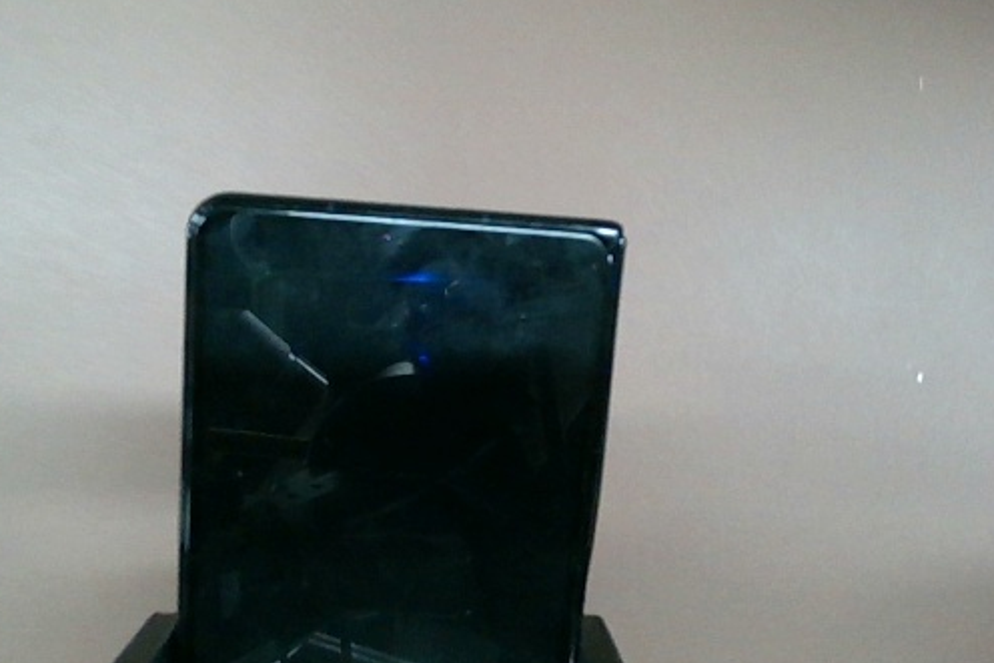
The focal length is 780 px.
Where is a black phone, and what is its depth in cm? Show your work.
Location: (399, 367)
Endpoints: (182, 507), (595, 523)
Apparent span = √((595 - 182)² + (523 - 507)²) = 413 px
True span ≈ 7.1 cm
Distance = focal length × true span / apparent span = 780 × 7.1 / 413 = 13.4 cm
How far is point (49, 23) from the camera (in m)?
0.258
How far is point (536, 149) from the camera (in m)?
0.306
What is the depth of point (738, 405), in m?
0.333
